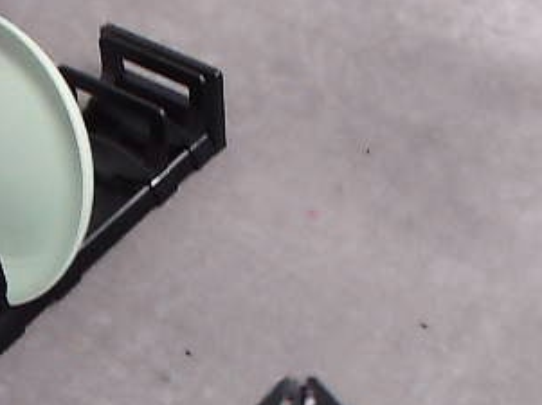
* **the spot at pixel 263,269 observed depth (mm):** 606
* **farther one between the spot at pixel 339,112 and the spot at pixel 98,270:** spot at pixel 339,112
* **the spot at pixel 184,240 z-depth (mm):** 628
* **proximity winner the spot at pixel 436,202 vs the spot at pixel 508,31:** spot at pixel 436,202
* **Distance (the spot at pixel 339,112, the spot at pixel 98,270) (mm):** 265
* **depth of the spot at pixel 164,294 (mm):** 590
